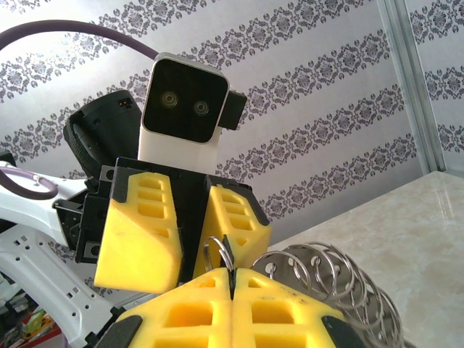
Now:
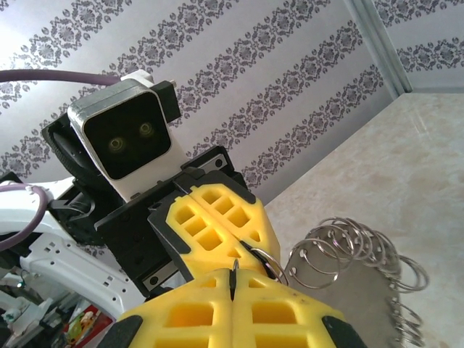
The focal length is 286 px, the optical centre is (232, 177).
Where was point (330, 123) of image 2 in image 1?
[351, 182]
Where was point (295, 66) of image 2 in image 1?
[328, 116]
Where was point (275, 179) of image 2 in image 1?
[280, 224]
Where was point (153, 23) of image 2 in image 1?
[197, 41]
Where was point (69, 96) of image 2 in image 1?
[96, 90]
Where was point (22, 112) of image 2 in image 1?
[47, 94]
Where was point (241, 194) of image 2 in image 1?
moved
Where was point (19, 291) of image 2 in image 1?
out of view
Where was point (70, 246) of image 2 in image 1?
[42, 245]
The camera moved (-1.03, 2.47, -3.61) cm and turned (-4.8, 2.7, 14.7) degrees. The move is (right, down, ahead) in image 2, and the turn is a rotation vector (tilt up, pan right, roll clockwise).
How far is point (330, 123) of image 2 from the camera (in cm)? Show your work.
Same point in image 1: (351, 182)
Lens distortion: small
Without the rotation = (351, 182) rotated by (4.8, -2.7, -14.7) degrees = (331, 130)
Parallax in y = 130 - 123 = 7 px, too small to triangulate
Depth by eye ~ 79.9 cm
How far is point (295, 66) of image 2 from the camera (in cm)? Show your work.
Same point in image 1: (328, 116)
Lens distortion: small
Without the rotation = (328, 116) rotated by (4.8, -2.7, -14.7) degrees = (294, 71)
Parallax in y = 71 - 66 = 5 px, too small to triangulate
Depth by eye ~ 73.7 cm
